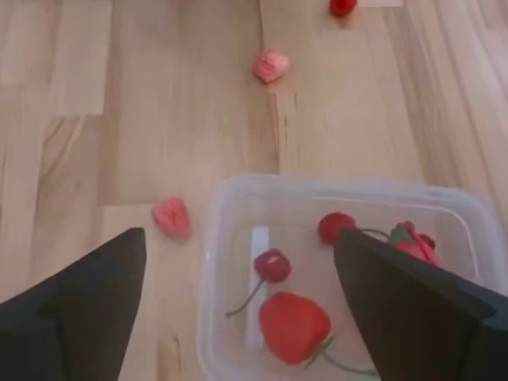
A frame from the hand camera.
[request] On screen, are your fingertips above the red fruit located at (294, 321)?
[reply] Yes
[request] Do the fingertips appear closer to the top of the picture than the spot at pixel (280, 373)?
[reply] Yes
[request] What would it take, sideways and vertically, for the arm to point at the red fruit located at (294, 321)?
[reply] Right 40 mm; down 105 mm
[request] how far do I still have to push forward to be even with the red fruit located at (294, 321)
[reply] 83 mm
